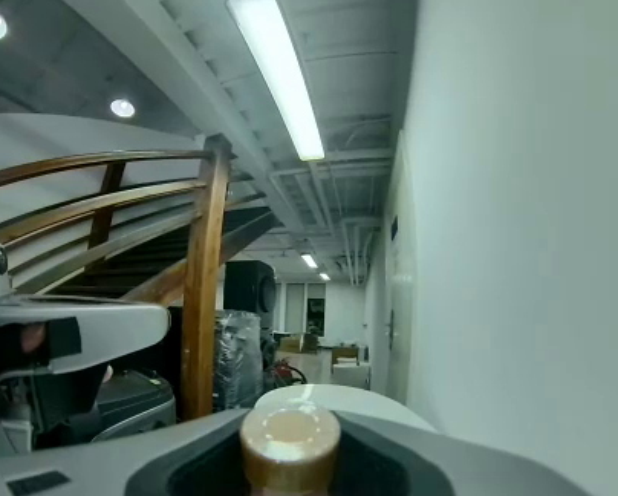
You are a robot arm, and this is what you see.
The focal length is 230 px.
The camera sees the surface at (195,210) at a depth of 1288 mm.
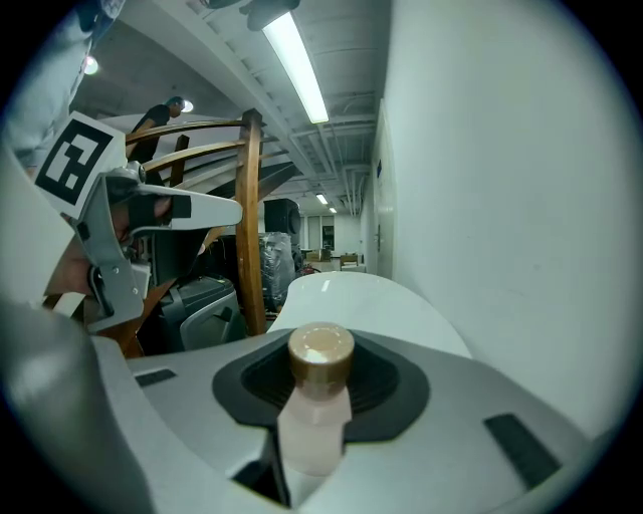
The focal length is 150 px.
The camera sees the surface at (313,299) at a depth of 571 mm.
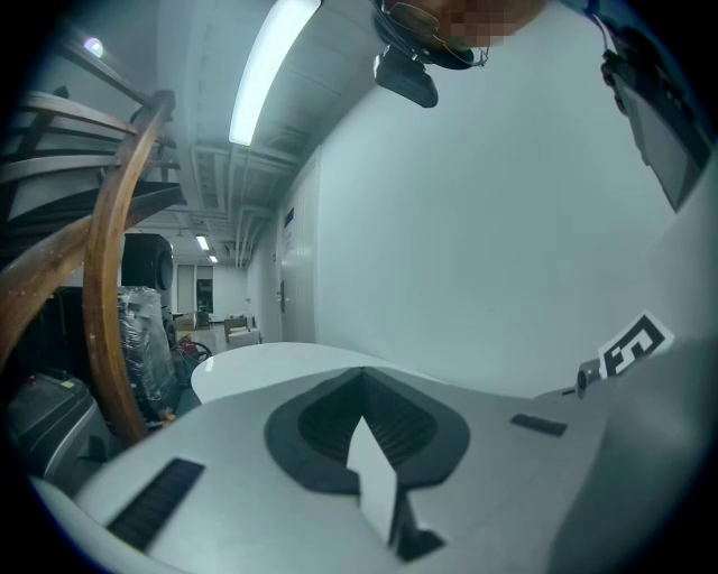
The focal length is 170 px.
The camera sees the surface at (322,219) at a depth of 937 mm.
